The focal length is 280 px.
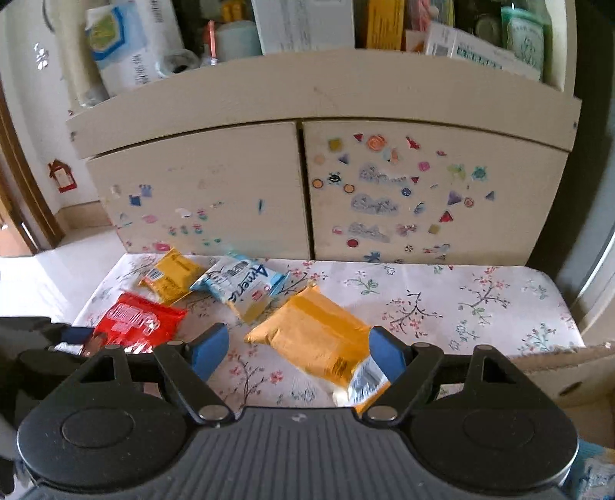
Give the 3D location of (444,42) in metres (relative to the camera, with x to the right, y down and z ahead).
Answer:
(0.115, -0.173, 0.153)

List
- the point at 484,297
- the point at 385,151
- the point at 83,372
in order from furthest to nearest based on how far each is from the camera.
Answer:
the point at 484,297
the point at 385,151
the point at 83,372

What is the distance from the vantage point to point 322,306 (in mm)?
207

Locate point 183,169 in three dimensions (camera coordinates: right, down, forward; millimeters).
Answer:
(-113, -91, 253)

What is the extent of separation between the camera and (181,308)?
0.271 metres

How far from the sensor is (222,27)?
0.182m

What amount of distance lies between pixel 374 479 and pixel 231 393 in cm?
18.3

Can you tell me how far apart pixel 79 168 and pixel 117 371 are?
3.903ft

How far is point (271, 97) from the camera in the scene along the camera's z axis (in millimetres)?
198

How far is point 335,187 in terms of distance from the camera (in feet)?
0.809

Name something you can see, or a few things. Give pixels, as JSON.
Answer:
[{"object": "cardboard box", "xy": [568, 369]}]

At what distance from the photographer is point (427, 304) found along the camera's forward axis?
0.243 m

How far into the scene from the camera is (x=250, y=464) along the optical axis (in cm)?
4.2

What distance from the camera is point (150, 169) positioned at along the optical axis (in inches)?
10.11

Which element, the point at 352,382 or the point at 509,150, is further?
the point at 509,150

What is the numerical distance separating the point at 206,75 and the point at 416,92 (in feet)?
0.551

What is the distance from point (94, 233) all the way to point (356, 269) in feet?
3.872

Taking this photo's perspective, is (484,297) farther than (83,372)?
Yes
